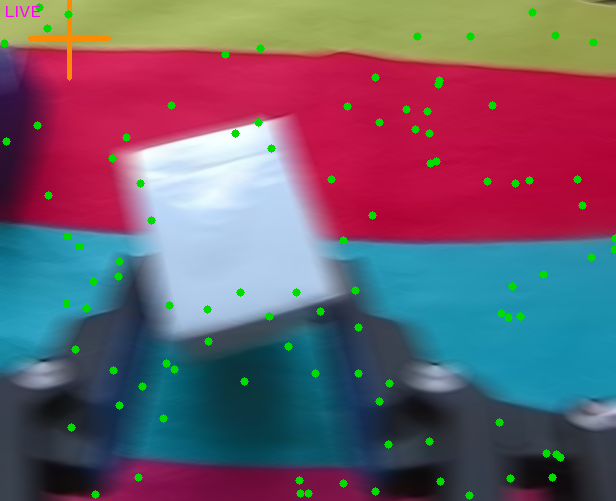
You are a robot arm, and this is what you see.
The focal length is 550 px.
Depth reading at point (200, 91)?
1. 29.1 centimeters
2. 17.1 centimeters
2

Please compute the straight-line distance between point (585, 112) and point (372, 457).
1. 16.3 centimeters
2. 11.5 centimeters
1

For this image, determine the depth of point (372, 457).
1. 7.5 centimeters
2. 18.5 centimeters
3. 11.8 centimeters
1

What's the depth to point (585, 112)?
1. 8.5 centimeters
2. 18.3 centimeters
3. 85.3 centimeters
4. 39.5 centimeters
2

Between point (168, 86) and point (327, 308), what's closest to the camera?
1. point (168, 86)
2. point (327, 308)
2

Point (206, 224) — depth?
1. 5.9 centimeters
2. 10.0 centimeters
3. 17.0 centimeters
2

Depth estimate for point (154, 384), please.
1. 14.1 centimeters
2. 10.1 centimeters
1

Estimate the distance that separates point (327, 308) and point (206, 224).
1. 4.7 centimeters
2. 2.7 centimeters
2

